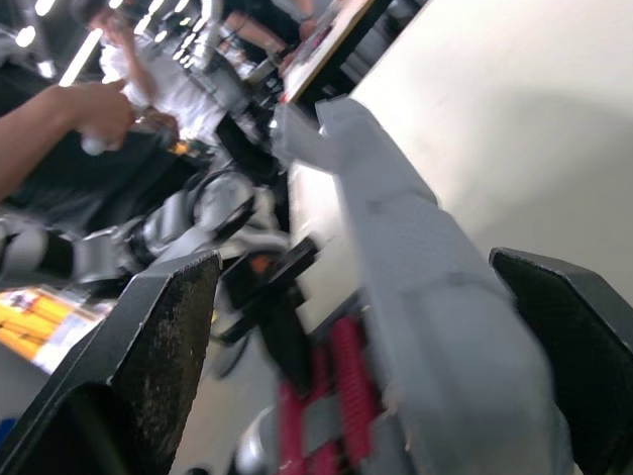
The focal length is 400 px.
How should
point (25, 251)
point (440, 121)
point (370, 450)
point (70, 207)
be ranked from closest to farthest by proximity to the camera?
point (370, 450), point (440, 121), point (25, 251), point (70, 207)

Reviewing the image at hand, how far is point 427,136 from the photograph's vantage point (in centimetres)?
32.7

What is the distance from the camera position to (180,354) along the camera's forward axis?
0.07 meters

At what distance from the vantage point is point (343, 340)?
25.3cm

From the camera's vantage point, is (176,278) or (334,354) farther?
(334,354)

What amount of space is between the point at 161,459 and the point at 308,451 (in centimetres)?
18.2

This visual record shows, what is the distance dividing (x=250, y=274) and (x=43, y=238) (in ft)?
0.85

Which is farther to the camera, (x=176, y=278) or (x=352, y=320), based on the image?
(x=352, y=320)

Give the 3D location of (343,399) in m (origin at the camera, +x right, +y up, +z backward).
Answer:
(0.015, -0.093, -0.224)

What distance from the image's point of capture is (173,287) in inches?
2.77

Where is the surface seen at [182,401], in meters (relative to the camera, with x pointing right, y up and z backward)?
(-0.025, -0.030, -0.072)

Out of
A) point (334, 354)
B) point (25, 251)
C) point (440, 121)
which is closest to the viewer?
point (334, 354)

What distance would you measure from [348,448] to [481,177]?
0.560ft

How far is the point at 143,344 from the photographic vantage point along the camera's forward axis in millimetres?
60

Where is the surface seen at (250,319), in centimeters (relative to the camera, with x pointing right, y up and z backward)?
(-4.7, -5.8, -27.9)

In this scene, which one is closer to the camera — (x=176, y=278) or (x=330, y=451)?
(x=176, y=278)

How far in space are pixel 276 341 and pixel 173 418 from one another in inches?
8.03

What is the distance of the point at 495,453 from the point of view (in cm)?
6.2

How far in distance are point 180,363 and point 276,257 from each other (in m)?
0.22

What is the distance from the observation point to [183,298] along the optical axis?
2.92 inches

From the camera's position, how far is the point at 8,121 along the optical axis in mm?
474

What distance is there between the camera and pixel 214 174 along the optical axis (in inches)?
13.74
